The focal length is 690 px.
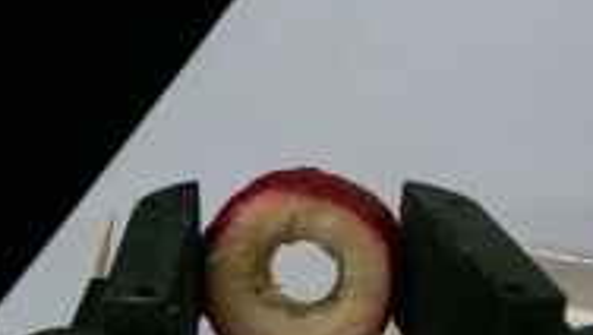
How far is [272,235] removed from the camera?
3.26 inches

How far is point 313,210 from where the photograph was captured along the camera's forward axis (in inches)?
3.26

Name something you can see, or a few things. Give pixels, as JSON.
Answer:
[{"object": "cored ring", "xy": [301, 270]}]

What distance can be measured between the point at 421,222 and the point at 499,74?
0.769ft

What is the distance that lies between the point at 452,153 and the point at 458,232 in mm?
215

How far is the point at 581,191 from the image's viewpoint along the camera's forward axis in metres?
0.239

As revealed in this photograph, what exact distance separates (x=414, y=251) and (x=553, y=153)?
7.26 inches

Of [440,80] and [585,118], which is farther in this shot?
[440,80]

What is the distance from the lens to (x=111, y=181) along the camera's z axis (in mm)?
498

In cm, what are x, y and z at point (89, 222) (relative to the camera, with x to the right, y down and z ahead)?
(-14.6, 3.9, 47.3)

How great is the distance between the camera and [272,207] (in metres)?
0.082

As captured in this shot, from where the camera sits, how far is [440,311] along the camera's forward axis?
3.32 inches

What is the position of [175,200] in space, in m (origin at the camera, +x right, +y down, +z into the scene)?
(-0.017, 0.005, 0.095)

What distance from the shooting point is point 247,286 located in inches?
3.32

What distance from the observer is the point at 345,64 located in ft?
1.317

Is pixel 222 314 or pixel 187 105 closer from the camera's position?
pixel 222 314

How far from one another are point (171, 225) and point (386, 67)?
0.973 feet
